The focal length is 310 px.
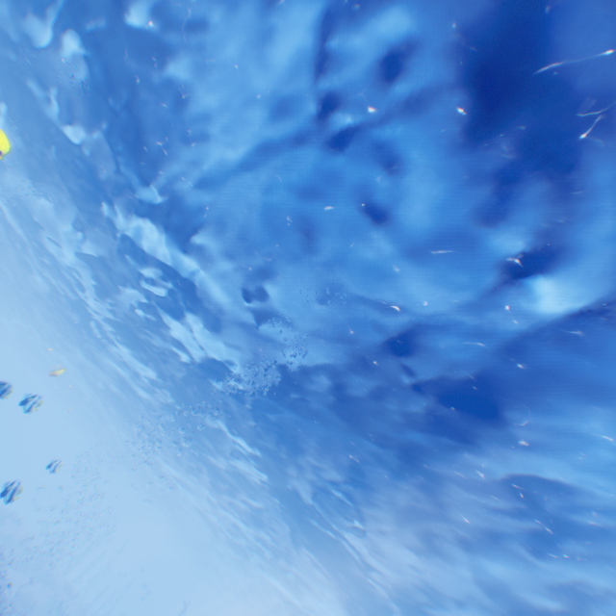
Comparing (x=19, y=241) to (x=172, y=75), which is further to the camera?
(x=19, y=241)

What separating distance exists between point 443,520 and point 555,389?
715 cm

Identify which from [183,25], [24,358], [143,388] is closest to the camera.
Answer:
[183,25]

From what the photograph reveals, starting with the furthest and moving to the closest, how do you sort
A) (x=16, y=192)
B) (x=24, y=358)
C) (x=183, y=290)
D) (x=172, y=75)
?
1. (x=24, y=358)
2. (x=16, y=192)
3. (x=183, y=290)
4. (x=172, y=75)

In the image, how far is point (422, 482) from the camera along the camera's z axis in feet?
34.8

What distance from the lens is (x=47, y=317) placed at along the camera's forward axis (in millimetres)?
30047

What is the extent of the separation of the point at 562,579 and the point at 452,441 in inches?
210

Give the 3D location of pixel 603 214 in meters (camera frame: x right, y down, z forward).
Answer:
(4.81, -1.53, 5.01)

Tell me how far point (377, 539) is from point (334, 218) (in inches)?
577

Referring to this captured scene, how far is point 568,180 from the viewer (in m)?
5.06

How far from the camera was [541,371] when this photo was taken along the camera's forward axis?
22.0 ft

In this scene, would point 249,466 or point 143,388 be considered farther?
point 143,388

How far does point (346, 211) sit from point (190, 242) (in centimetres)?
676

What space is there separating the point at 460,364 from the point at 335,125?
634 cm

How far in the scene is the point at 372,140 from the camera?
6422 millimetres

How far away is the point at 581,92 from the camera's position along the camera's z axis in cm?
454

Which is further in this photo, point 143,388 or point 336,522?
point 143,388

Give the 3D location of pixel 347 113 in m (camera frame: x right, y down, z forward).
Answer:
(0.83, -4.07, 6.44)

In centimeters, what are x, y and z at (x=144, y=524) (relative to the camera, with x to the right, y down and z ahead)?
(-3910, 5178, 7381)

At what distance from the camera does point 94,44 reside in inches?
376

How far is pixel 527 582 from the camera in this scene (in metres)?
10.0

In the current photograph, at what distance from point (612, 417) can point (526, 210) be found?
470 centimetres

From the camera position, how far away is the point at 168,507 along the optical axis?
42.9 metres
